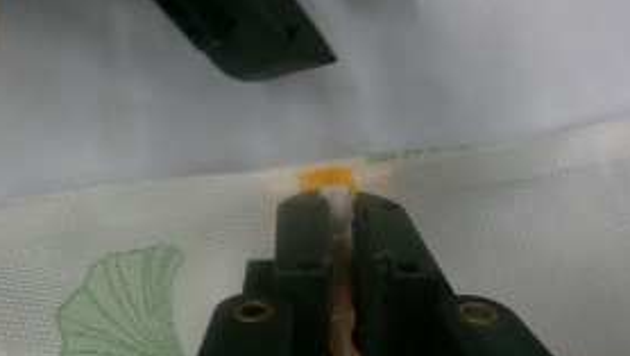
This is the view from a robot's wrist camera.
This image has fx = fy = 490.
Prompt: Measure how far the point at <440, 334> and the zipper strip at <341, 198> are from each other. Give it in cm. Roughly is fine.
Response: Approximately 4 centimetres.

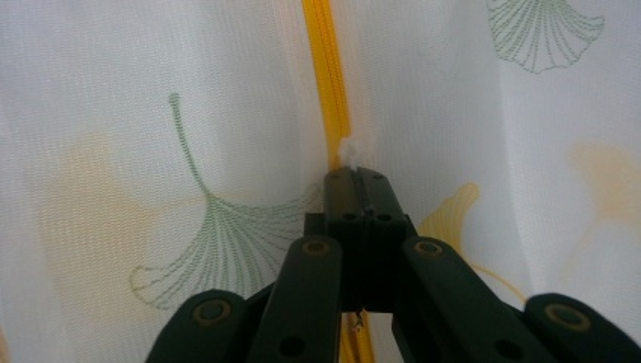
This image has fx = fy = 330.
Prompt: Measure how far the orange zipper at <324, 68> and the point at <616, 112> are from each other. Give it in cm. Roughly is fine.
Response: Approximately 12 centimetres.

